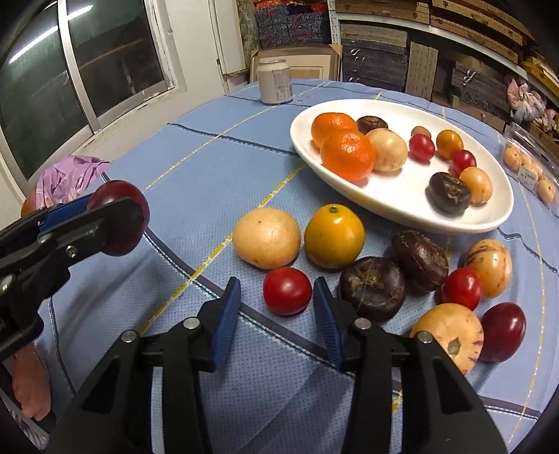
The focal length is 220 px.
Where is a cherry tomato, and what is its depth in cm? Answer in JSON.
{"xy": [286, 287], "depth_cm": 10.9}
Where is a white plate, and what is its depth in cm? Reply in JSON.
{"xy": [397, 197], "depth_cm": 15.8}
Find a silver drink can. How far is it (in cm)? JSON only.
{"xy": [274, 73], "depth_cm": 31.4}
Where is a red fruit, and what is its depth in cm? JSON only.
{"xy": [123, 240], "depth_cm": 8.5}
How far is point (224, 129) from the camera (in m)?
0.307
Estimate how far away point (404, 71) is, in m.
0.780
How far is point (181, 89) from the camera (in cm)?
104.1
